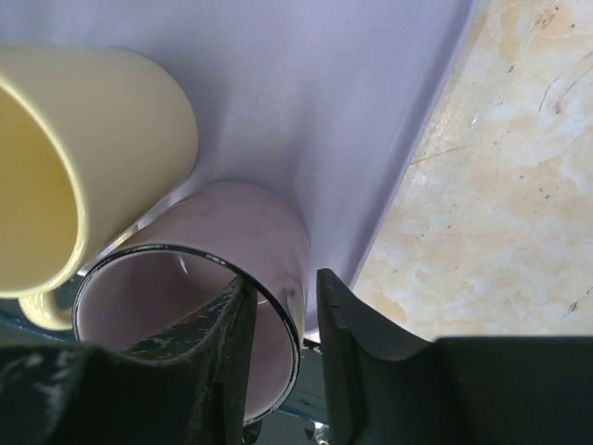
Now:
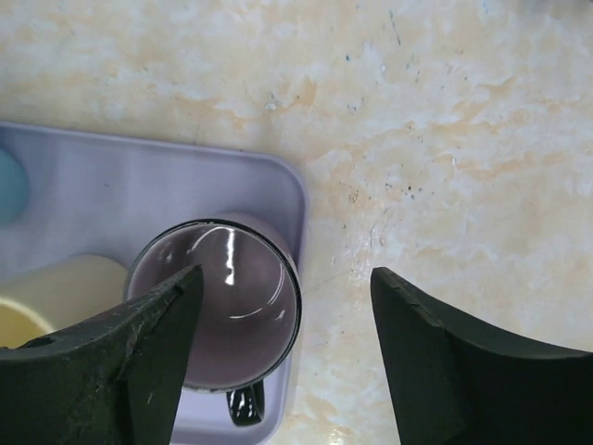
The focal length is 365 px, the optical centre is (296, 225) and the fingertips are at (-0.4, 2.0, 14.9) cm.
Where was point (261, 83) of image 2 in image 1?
out of view
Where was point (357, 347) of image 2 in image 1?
[461, 250]
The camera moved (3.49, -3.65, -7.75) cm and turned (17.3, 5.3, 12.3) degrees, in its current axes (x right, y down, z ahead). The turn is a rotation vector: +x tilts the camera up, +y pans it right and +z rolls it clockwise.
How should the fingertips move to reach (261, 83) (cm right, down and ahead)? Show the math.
In image 1: out of view, so can't triangulate
Depth by eye ≈ 25.3 cm
Right of the camera = (x − centre x) × depth ÷ focal length = (261 − 296) × 25.3 ÷ 365 = -2.4 cm
Down from the camera = (y − centre y) × depth ÷ focal length = (83 − 225) × 25.3 ÷ 365 = -9.8 cm
Offset = (right, down, depth) − fingertips = (-2.4, -9.8, 25.3) − (-0.4, 2.0, 14.9) = (-2.0, -11.8, 10.4) cm
Between the fingers? no
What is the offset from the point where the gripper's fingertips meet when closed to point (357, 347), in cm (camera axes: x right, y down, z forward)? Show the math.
In image 1: (461, 250)
Lens distortion: small
Corrected for the turn = (461, 250) rotated by (-17.3, -5.3, -12.3) degrees = (443, 329)
Parallax in x = 443 − 357 = 86 px
Pixels from centre = 443 − 296 = 147 px
Depth = (focal length × move right − pixels from centre × move ahead) ÷ parallax = (365 × 3.49 − 147 × (-7.75)) ÷ 86 = (1273.85 − (-1139.25)) ÷ 86 = 2413.1 ÷ 86 = 28.1 cm
Right of the camera = (x − centre x) × depth ÷ focal length = (357 − 296) × 28.1 ÷ 365 = 4.7 cm
Down from the camera = (y − centre y) × depth ÷ focal length = (347 − 225) × 28.1 ÷ 365 = 9.4 cm
Offset = (right, down, depth) − fingertips = (4.7, 9.4, 28.1) − (-0.4, 2.0, 14.9) = (5.1, 7.4, 13.2) cm
Between the fingers? no
